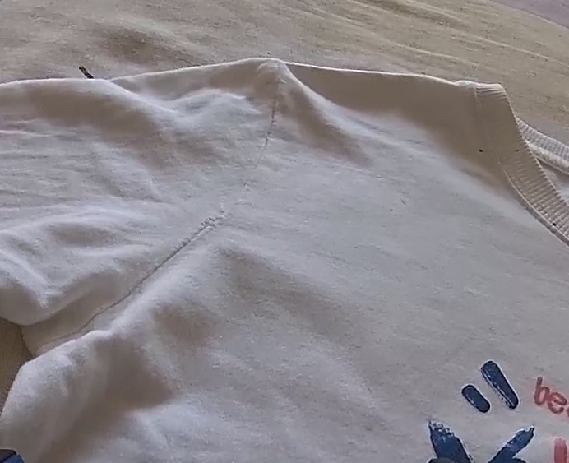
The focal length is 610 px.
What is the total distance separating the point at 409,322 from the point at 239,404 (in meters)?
0.066

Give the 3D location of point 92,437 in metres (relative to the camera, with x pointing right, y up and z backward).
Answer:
(-0.055, -0.059, -0.164)

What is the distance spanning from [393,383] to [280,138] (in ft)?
0.387

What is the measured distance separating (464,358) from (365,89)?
0.462ft

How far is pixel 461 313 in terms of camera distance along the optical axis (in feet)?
0.690

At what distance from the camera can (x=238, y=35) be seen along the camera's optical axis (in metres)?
0.313

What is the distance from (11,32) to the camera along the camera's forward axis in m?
0.298

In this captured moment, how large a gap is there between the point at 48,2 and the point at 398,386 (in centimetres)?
28.1

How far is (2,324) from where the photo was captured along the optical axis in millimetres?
185

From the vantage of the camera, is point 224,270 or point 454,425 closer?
point 454,425

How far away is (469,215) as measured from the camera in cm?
24.3

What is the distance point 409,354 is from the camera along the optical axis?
0.646 feet

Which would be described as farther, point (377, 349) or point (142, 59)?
point (142, 59)

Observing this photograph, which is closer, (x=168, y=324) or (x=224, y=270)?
(x=168, y=324)

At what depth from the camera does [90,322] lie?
182 millimetres

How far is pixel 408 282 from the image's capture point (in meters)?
0.216

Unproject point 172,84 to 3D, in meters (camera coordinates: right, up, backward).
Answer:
(-0.051, 0.069, -0.276)

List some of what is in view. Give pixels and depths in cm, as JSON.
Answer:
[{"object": "white long-sleeved shirt", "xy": [328, 263], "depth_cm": 21.8}]
